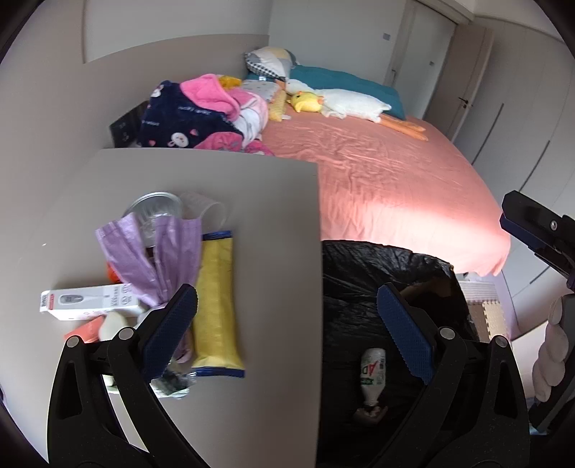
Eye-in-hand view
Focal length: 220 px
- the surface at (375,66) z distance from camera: 2116 millimeters
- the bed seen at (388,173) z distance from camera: 955 millimeters
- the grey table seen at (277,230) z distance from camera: 274 millimeters
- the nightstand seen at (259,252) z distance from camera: 250 millimeters
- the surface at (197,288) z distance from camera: 191 millimeters
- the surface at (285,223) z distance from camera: 284 millimeters
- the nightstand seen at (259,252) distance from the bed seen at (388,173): 916 millimeters
